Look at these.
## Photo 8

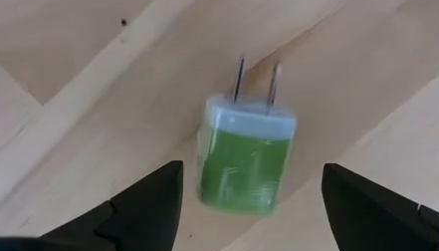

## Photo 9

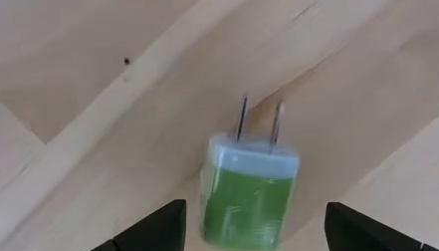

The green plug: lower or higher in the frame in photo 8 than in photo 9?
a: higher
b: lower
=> a
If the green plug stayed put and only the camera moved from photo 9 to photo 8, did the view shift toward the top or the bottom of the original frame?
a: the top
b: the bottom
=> b
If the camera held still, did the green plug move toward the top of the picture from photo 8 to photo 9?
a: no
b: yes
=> a
